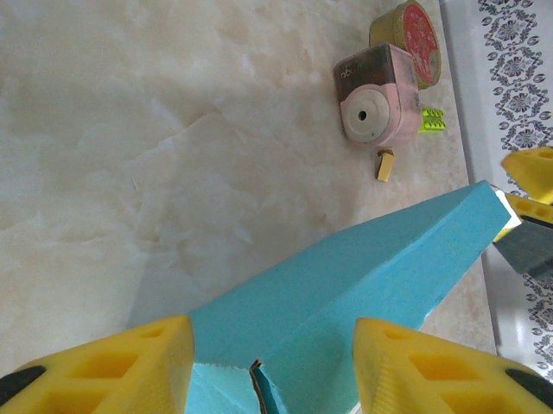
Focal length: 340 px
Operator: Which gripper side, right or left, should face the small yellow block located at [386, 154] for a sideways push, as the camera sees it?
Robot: right
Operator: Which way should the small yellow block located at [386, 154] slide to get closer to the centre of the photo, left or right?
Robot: left
